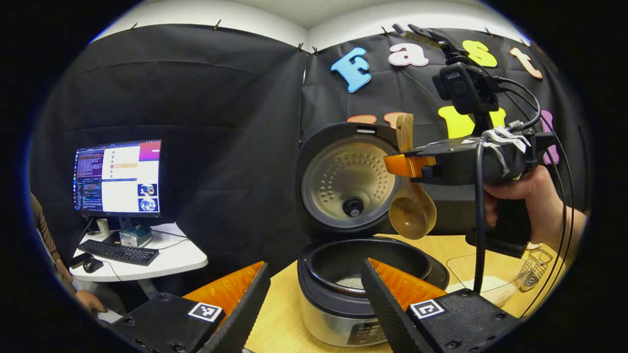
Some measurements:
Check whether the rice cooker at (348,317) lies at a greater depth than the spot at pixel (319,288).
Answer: nope
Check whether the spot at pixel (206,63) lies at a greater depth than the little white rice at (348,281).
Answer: yep
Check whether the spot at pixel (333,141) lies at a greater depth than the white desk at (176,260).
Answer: nope
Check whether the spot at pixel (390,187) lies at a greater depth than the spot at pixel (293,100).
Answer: nope
